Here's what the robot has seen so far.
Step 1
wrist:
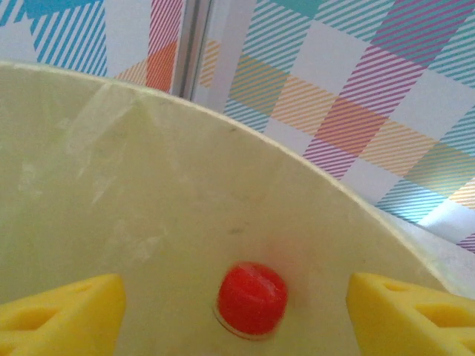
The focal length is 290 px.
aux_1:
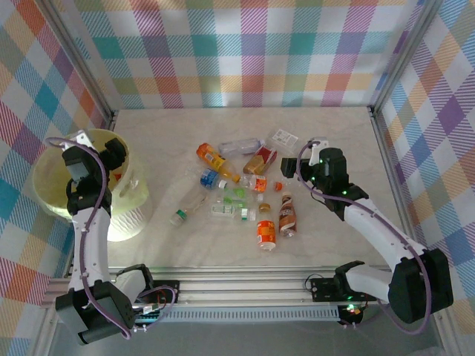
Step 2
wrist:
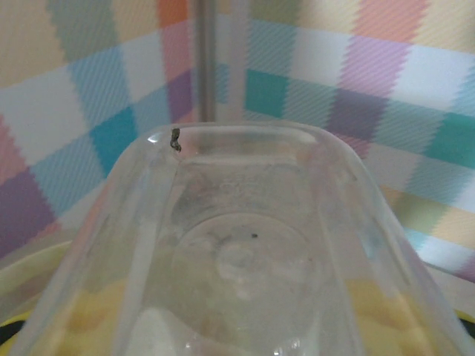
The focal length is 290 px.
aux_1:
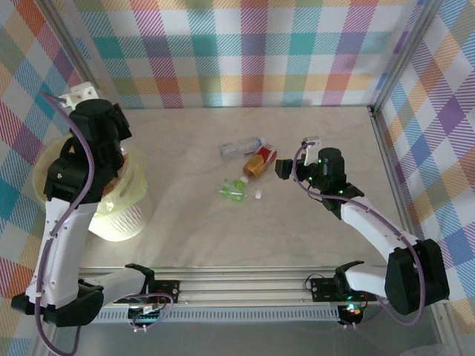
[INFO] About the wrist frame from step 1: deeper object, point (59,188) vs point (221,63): point (221,63)
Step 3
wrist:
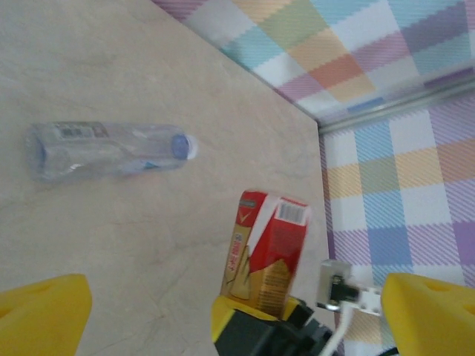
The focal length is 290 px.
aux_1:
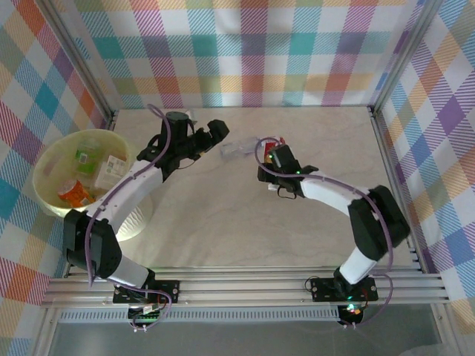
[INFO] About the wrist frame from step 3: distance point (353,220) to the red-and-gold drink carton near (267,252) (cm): 56.1
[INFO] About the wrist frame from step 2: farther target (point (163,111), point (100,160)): point (163,111)
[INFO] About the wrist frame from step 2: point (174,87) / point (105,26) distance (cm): 18.5
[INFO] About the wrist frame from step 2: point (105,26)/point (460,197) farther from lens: point (460,197)
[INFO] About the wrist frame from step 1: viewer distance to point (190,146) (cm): 11.9
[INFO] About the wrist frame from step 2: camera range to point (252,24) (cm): 50.9
